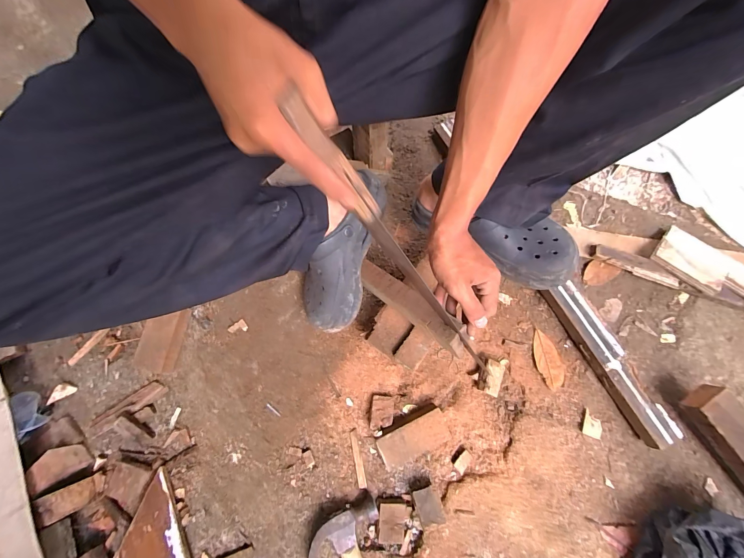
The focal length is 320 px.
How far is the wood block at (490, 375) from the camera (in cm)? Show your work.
Edges: (495, 360), (485, 393)
Actual size: about 6.1 cm
Size in the image = sqrt((495 - 485)^2 + (393 - 360)^2) = 34 px
Depth = focal length * actual size / size in the image = 320 * 6.1 / 34 = 57.4 cm
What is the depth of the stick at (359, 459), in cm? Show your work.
Edges: (353, 429), (363, 489)
Actual size: about 10.2 cm
Size in the image = sqrt((363 - 353)^2 + (489 - 429)^2) = 61 px
Depth = focal length * actual size / size in the image = 320 * 10.2 / 61 = 53.5 cm
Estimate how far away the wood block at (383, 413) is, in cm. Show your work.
Edges: (377, 394), (377, 430)
Actual size: about 6.2 cm
Size in the image = 430 - 394 = 36 px
Depth = focal length * actual size / size in the image = 320 * 6.2 / 36 = 55.1 cm
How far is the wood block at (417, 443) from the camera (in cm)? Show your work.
Edges: (381, 457), (447, 422)
Actual size: about 12.5 cm
Size in the image = sqrt((447 - 381)^2 + (457 - 422)^2) = 75 px
Depth = focal length * actual size / size in the image = 320 * 12.5 / 75 = 53.3 cm
